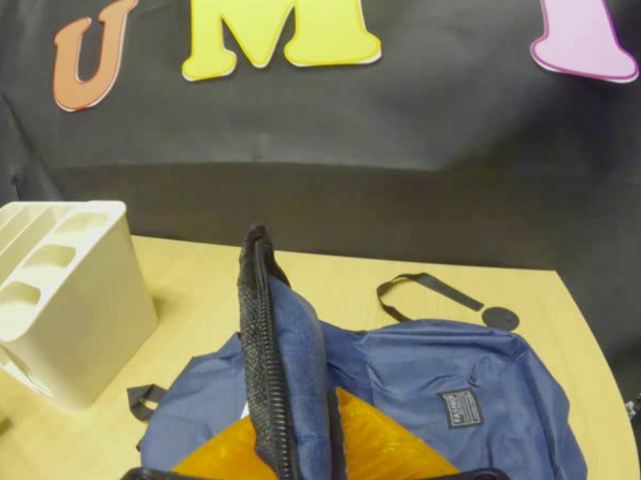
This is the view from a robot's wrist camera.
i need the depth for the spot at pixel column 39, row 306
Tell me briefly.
It's 231 millimetres away.
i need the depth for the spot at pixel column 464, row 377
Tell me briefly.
It's 289 millimetres away.
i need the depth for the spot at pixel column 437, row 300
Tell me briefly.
It's 477 millimetres away.
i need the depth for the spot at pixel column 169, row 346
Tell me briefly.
It's 390 millimetres away.
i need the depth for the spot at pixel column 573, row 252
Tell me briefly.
It's 458 millimetres away.
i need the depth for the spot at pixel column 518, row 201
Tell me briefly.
It's 446 millimetres away.
